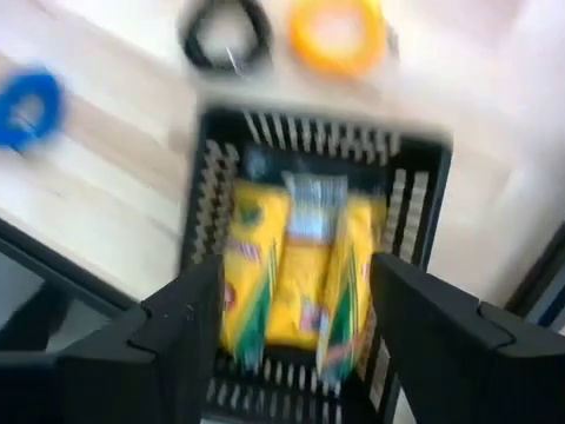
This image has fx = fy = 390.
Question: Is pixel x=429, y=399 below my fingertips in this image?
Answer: yep

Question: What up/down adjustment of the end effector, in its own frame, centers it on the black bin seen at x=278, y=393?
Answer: 11.7 cm down

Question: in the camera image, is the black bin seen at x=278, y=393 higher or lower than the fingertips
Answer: lower

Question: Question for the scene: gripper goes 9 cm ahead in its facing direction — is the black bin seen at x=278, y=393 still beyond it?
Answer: nope

